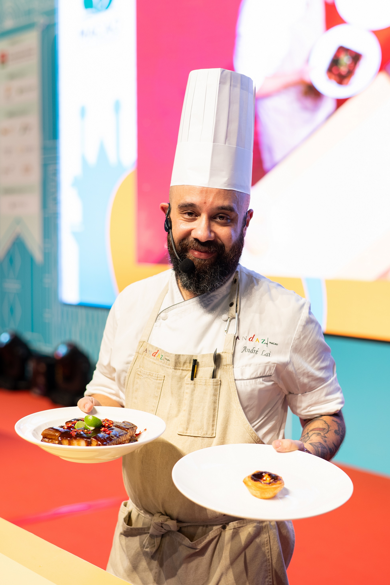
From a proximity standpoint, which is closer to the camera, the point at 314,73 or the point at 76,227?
the point at 314,73

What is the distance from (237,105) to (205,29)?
222 centimetres

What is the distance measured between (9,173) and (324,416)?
4461mm

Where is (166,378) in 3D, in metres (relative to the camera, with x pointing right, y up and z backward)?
(-0.07, -0.22, -1.36)

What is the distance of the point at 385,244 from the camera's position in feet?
9.02

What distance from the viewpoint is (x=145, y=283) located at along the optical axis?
1.57 meters

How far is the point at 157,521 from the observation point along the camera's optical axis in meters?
1.32

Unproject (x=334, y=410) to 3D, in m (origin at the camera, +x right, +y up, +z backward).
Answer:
(0.35, -0.29, -1.33)

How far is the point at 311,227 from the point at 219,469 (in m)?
2.14

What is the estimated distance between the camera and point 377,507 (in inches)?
106

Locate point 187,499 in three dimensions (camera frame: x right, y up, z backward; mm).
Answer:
(-19, -494, -1275)

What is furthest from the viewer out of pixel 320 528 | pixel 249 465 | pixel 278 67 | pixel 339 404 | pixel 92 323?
pixel 92 323

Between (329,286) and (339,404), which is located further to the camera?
(329,286)

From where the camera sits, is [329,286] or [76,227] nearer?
[329,286]

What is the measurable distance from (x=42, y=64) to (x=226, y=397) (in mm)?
4155

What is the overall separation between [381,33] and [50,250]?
311 cm

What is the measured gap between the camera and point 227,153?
1.43m

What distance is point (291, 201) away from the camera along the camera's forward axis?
3074 mm

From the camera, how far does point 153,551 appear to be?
1.35 meters

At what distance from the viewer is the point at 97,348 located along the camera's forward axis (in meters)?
4.30

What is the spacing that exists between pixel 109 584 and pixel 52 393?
3484mm

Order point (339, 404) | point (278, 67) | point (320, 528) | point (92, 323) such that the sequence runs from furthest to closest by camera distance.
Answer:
point (92, 323), point (278, 67), point (320, 528), point (339, 404)

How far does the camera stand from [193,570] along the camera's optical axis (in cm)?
130
